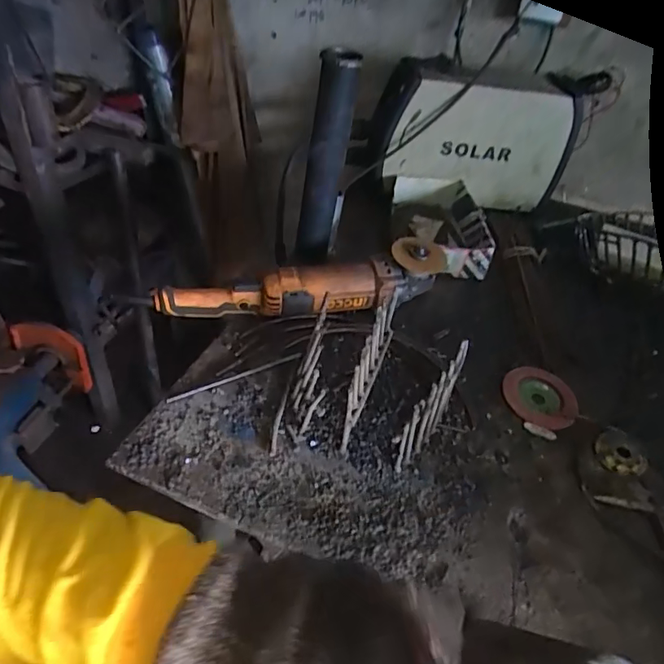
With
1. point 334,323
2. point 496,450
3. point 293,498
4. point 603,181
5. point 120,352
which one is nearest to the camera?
point 293,498

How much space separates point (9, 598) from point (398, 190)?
33.00 inches

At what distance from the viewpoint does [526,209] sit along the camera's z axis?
3.182 ft

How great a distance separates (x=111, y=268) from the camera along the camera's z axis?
1.184 metres

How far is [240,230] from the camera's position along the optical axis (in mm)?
1314

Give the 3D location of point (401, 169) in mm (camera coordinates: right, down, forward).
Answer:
(127, -297, 921)

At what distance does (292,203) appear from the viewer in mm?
1128

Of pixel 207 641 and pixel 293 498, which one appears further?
pixel 293 498

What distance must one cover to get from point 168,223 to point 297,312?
0.803m

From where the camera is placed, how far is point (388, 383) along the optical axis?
618 millimetres

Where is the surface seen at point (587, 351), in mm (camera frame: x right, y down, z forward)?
(368, 28, 724)

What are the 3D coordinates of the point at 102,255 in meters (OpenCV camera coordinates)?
(-0.531, -0.176, 1.163)

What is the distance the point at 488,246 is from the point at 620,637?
52.6 centimetres

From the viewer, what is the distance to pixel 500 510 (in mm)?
510

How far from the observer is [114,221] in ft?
3.630

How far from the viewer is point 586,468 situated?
0.559m

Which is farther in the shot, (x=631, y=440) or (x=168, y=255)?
(x=168, y=255)

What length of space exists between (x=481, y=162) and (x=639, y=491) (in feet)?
2.026

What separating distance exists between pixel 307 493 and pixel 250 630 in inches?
11.23

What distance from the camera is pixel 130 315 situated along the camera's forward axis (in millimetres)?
1468

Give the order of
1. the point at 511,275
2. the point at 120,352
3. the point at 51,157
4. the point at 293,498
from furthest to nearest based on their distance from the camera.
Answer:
the point at 120,352 > the point at 51,157 > the point at 511,275 > the point at 293,498

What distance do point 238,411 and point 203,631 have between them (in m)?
0.351

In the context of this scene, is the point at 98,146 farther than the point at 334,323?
Yes
